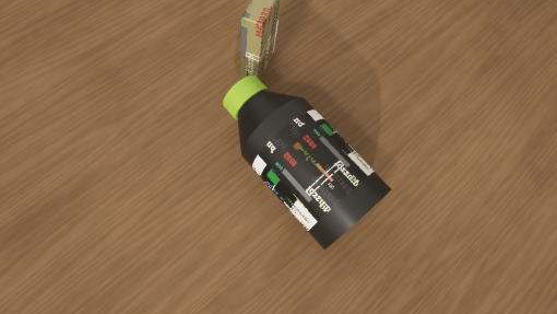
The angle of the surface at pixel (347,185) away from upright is 88 degrees.
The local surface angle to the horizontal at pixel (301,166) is 27 degrees.
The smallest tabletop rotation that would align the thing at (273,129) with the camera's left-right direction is 49 degrees.
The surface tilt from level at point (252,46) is 90 degrees.
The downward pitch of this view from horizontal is 68 degrees.
